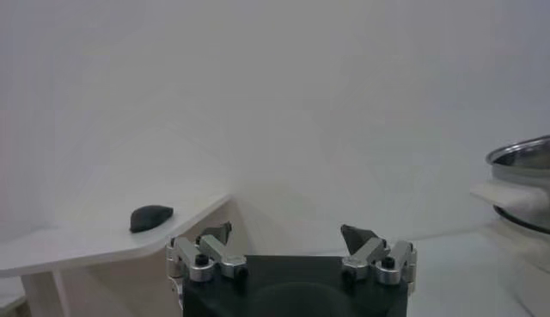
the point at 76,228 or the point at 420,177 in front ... The point at 420,177.
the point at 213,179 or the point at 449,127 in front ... The point at 449,127.
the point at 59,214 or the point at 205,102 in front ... The point at 205,102.
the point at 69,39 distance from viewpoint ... 74.6cm.
